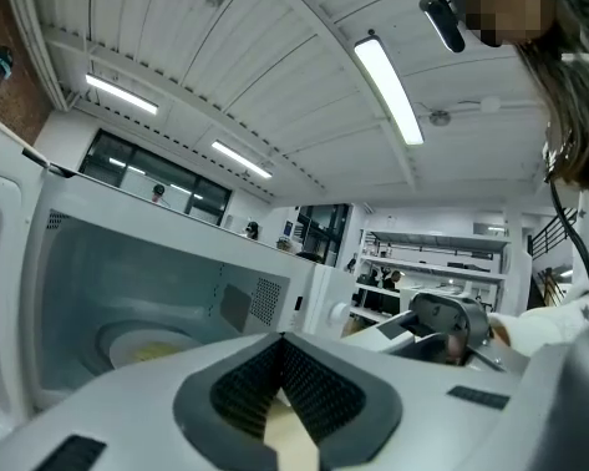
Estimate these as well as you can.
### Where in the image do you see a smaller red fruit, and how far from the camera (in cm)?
This photo doesn't show any smaller red fruit.

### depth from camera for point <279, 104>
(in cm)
Close to 224.6 centimetres.

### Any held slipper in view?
no

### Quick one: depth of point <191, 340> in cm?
28.0 centimetres from the camera.

